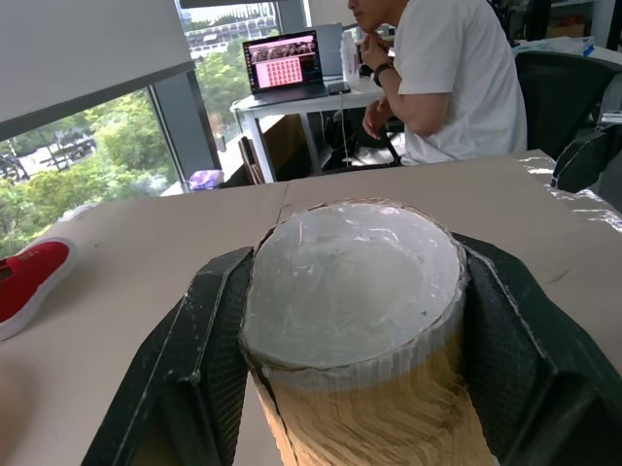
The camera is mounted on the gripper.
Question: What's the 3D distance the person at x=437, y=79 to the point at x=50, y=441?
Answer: approx. 89.3 cm

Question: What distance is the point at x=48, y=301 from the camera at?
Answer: approx. 44.0 cm

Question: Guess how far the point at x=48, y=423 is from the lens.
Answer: approx. 29.2 cm

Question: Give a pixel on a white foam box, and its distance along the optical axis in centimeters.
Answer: can't see any white foam box

